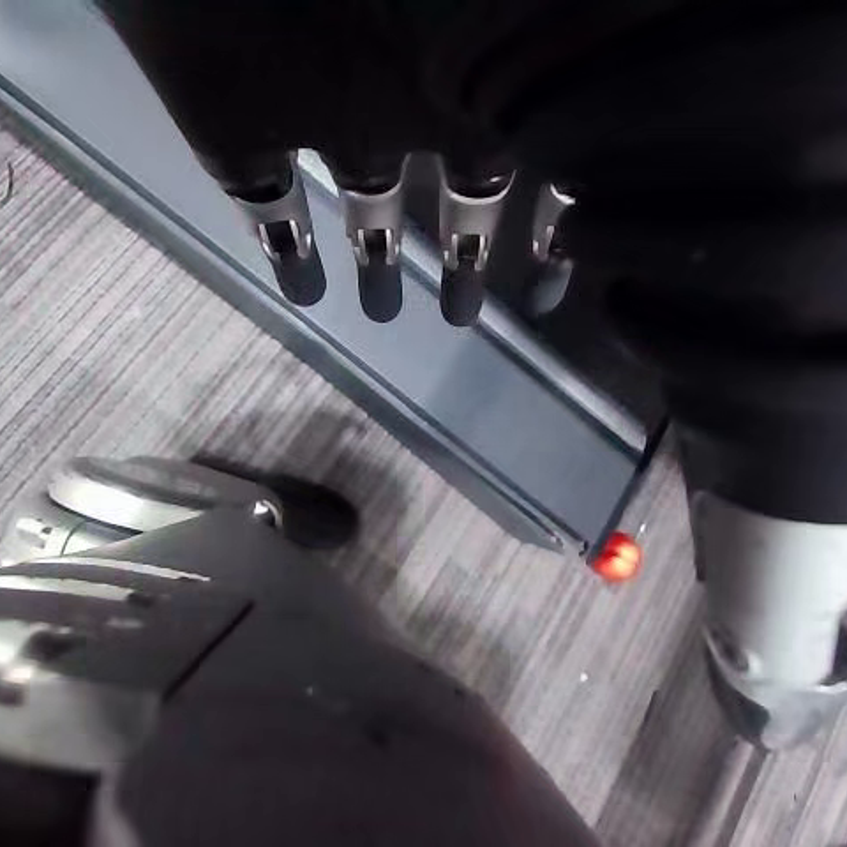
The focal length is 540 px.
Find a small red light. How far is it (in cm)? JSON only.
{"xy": [620, 560], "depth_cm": 61.3}
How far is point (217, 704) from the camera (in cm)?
10.9
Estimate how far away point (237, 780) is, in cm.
9.0
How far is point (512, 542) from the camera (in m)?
0.66
